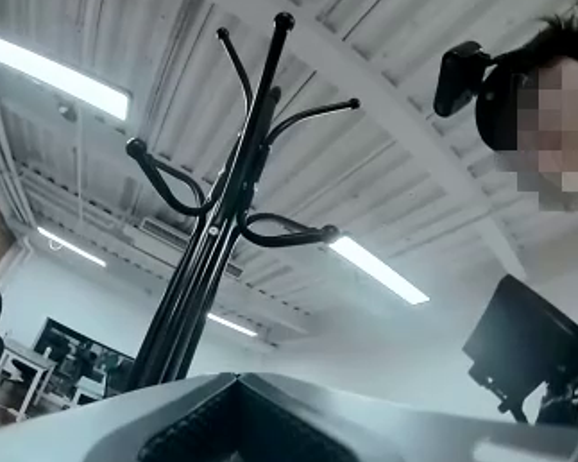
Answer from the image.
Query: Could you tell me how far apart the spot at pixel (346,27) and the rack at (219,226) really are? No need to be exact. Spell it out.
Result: one hundred sixty-seven centimetres
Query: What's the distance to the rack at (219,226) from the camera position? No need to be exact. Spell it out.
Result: twenty-nine centimetres
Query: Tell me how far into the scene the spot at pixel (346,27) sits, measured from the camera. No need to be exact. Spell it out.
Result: one hundred thirty-nine centimetres
